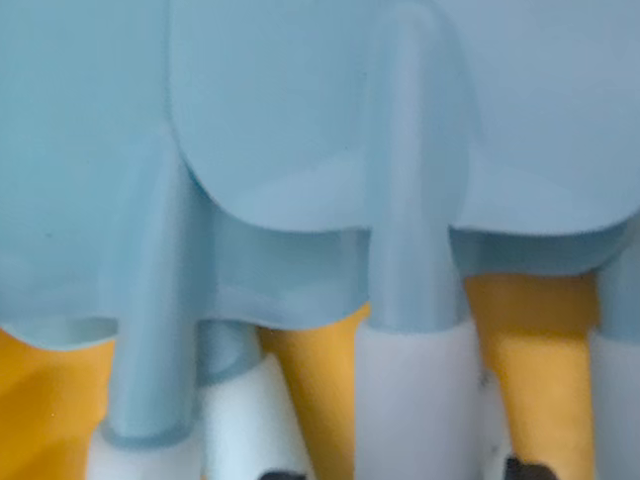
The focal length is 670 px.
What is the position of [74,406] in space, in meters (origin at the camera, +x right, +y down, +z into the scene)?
(-0.047, 0.029, 0.142)

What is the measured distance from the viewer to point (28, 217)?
0.328ft

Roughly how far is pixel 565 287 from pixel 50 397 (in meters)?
0.098

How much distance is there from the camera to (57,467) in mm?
142

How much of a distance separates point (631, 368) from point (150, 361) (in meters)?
0.068

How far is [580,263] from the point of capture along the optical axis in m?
0.094

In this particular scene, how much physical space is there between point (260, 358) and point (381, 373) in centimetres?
4.1

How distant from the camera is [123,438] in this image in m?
0.103

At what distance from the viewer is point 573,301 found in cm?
11.4

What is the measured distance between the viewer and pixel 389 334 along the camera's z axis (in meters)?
0.082

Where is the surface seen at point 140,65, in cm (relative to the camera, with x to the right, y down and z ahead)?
(-2.5, -2.4, 9.6)

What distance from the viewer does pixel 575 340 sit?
4.57 inches

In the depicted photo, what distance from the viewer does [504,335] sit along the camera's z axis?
4.71 inches

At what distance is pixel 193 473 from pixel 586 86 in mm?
76

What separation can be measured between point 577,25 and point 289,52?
3.6cm

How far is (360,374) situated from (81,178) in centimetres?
4.8

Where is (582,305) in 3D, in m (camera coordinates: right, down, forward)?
(0.045, 0.010, 0.113)

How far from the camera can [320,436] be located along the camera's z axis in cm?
13.4
